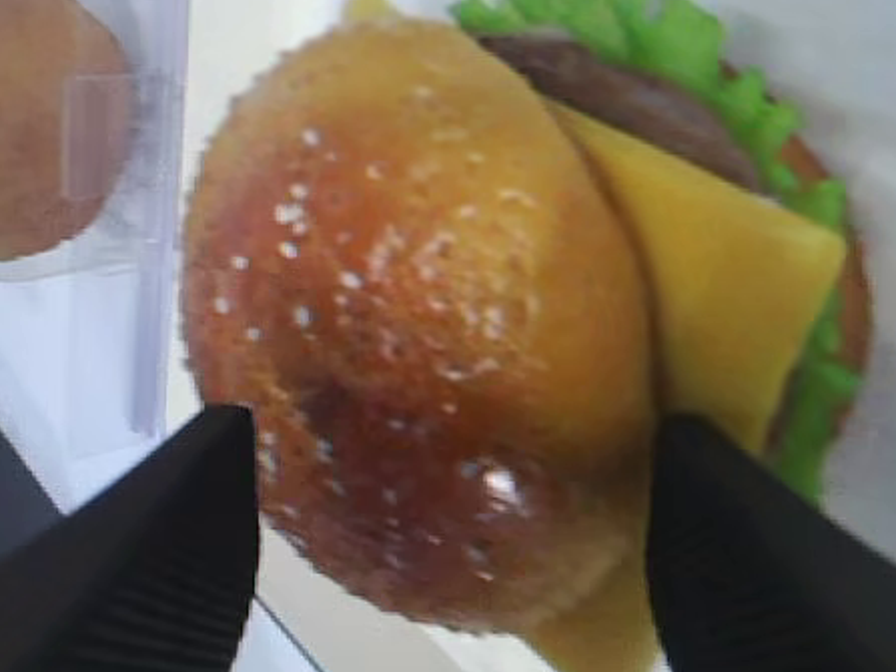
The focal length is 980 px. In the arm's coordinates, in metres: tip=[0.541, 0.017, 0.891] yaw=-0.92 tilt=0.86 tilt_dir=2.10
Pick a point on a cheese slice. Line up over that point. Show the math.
Cheese slice: at (702, 277)
Spot straight below the gripper: (462, 459)
Offset right in the image: about 0.016 m
Offset up in the image: about 0.023 m
Image right, in the arm's axes = (cos(yaw), sin(yaw)) = (cos(-0.92), sin(-0.92)) = (0.606, -0.796)
Image up, in the arm's axes = (-sin(yaw), cos(yaw)) = (0.796, 0.606)
Move = offset right * image right + offset up * image up = 0.016 * (0.606, -0.796) + 0.023 * (0.796, 0.606) = (0.028, 0.001) m
Target = tip + move = (0.541, 0.017) + (0.028, 0.001) = (0.569, 0.018) m
Length of the move = sqrt(0.028^2 + 0.001^2) = 0.028 m
Lined up already (within 0.02 m)? 0.028 >= 0.02, so no
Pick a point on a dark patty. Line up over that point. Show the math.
Dark patty: at (612, 99)
Spot straight below the gripper: (462, 459)
Offset right in the image: about -0.003 m
Offset up in the image: about 0.042 m
Image right, in the arm's axes = (cos(yaw), sin(yaw)) = (cos(-0.92), sin(-0.92)) = (0.606, -0.796)
Image up, in the arm's axes = (-sin(yaw), cos(yaw)) = (0.796, 0.606)
Move = offset right * image right + offset up * image up = -0.003 * (0.606, -0.796) + 0.042 * (0.796, 0.606) = (0.032, 0.028) m
Target = tip + move = (0.541, 0.017) + (0.032, 0.028) = (0.573, 0.045) m
Length of the move = sqrt(0.032^2 + 0.028^2) = 0.043 m
Lined up already (within 0.02 m)? 0.043 >= 0.02, so no
